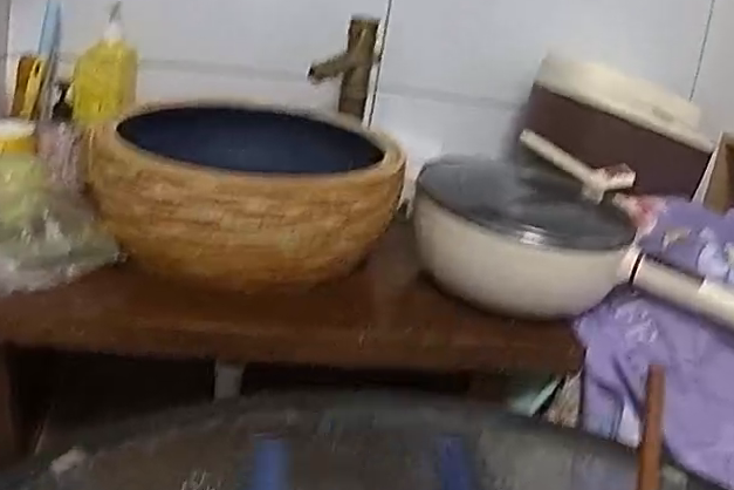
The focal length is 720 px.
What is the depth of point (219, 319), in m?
0.749
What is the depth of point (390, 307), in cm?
83.7
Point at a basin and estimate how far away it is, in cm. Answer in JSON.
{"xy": [213, 192], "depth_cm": 70.9}
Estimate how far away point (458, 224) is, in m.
0.805
